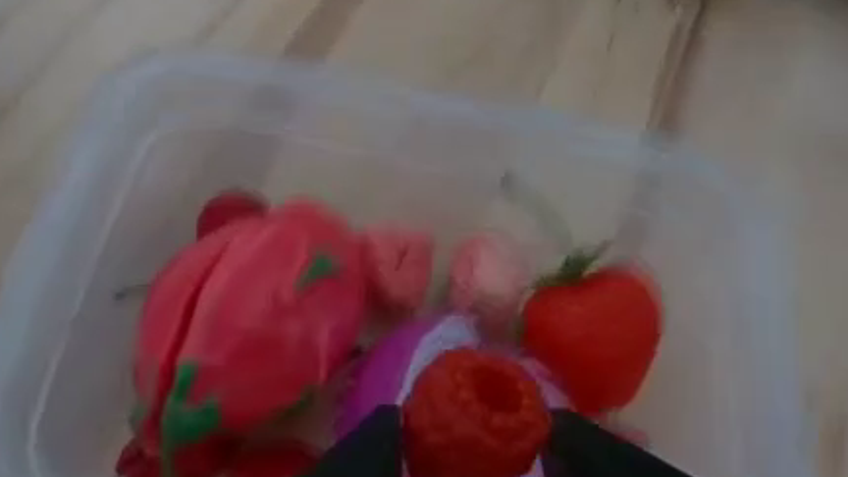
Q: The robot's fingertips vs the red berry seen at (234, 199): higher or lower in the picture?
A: Lower.
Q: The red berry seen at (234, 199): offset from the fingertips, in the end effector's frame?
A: Left: 6.2 centimetres, up: 2.9 centimetres, forward: 8.5 centimetres.
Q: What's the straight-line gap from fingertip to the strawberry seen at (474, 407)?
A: 1.9 centimetres.
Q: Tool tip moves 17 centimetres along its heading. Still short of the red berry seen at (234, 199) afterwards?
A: No.
